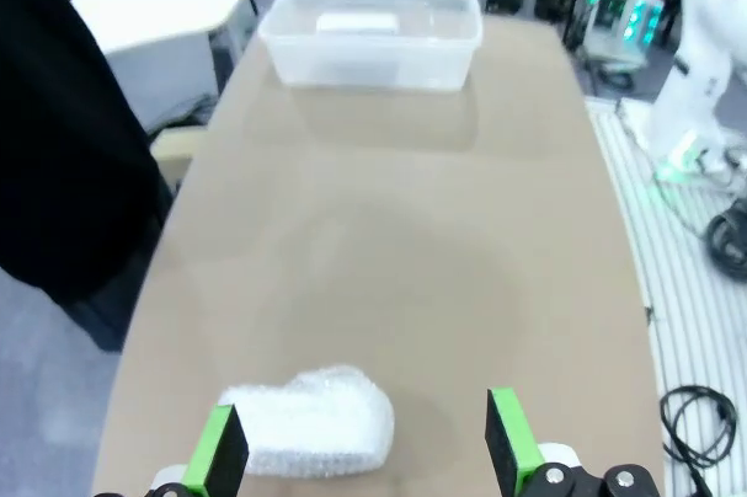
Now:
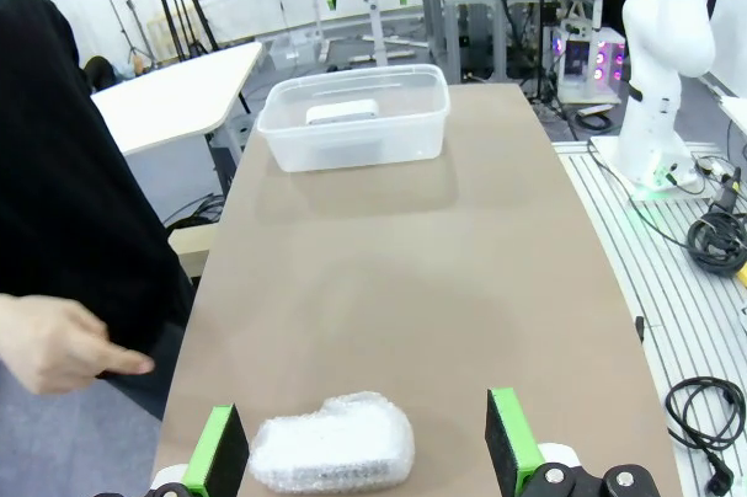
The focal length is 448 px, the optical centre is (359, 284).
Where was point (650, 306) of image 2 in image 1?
[659, 298]
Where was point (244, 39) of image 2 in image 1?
out of view
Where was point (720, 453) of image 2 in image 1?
[703, 471]
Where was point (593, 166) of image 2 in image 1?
[619, 130]
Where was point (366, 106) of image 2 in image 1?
[385, 21]
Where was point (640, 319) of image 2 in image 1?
[648, 310]
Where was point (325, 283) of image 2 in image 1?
[315, 220]
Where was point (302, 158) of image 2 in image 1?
[306, 70]
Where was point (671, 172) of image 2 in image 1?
[700, 157]
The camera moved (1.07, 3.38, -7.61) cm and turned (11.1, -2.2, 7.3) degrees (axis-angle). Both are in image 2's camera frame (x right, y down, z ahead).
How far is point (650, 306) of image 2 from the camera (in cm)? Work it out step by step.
In image 1: (659, 298)
Lens distortion: too large to triangulate
Estimated depth ≈ 64.8 cm
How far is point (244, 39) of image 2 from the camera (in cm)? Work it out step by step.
In image 1: out of view, so can't triangulate
Estimated depth ≈ 381.4 cm
